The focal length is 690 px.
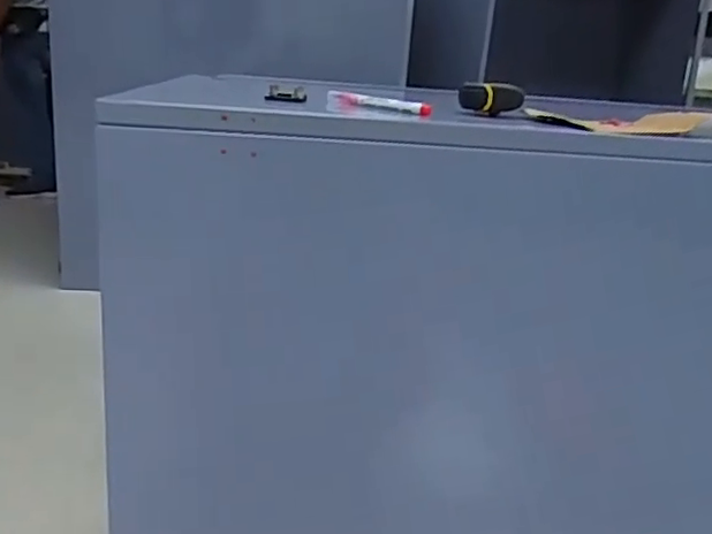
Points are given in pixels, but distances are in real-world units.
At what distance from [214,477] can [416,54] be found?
2.283 meters

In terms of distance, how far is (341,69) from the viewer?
2.746 m

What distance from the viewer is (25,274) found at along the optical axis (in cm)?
236.9

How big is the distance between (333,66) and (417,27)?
37.2 centimetres

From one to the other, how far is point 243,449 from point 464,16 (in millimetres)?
2068

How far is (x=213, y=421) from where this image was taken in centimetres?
73.1

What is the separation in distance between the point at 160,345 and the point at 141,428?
8.7 cm

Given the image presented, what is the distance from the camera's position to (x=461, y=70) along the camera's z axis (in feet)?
8.229

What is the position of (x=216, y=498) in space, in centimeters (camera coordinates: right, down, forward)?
(-14.5, 24.0, 71.9)

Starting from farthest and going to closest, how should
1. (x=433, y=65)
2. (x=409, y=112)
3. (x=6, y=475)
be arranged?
(x=433, y=65) > (x=6, y=475) > (x=409, y=112)

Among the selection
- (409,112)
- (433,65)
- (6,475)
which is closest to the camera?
(409,112)

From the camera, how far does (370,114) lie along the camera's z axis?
0.714 m

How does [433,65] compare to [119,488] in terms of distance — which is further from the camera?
[433,65]

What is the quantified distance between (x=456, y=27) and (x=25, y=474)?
1990 mm

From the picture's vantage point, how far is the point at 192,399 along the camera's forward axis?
0.725m

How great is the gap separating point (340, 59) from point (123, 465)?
2.292 meters

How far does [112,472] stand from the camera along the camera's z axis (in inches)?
27.64

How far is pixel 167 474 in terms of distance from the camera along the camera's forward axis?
0.711 metres

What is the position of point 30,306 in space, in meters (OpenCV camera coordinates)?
(-1.030, 0.126, 2.196)

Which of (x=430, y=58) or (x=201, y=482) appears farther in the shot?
(x=430, y=58)

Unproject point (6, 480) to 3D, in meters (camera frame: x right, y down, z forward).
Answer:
(-0.909, 0.555, 1.804)

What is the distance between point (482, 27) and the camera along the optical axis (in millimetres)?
2381

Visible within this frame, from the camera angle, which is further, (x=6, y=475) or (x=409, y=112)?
(x=6, y=475)
